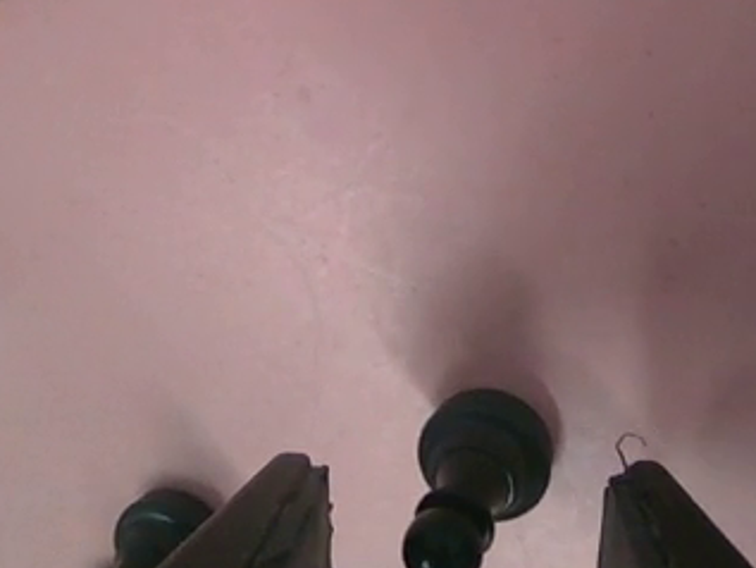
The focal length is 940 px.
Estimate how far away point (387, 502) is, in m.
0.117
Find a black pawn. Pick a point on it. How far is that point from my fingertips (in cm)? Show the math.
Where the fingertips would meet: at (474, 508), depth ≈ 9.5 cm
Black pawn: at (487, 447), depth ≈ 10.5 cm
Forward = object depth − fingertip depth = 10.5 − 9.5 = 1.0 cm
Right of the fingertips ≈ 0.2 cm
Down from the fingertips ≈ -0.4 cm
Total distance = √(forward² + right² + down²) = √(1.0² + 0.2² + (-0.4)²) = 1.1 cm
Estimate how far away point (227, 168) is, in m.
0.111
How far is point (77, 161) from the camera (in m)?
0.117
